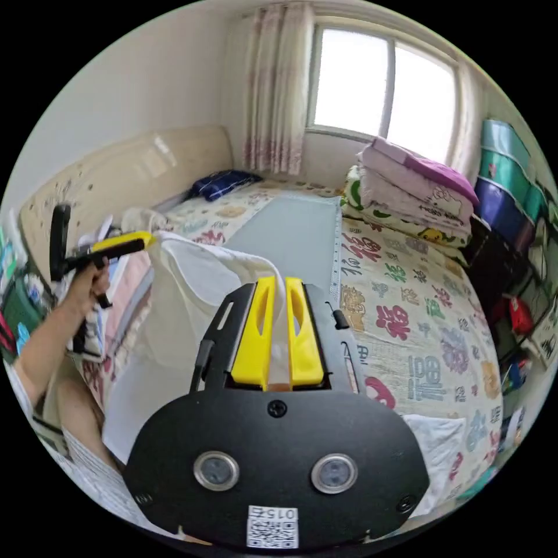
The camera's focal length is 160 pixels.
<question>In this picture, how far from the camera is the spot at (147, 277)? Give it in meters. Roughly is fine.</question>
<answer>Estimated at 0.54 meters.</answer>
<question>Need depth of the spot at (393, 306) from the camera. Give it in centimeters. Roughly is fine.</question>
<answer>Its depth is about 53 centimeters.</answer>
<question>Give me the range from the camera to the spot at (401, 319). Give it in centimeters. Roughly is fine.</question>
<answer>Depth: 49 centimeters.</answer>
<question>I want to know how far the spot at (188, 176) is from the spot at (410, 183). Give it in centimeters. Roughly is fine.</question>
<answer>184 centimeters or so.</answer>
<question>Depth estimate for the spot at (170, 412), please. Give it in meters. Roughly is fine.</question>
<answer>Around 0.04 meters.</answer>
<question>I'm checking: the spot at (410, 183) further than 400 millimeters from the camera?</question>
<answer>yes</answer>
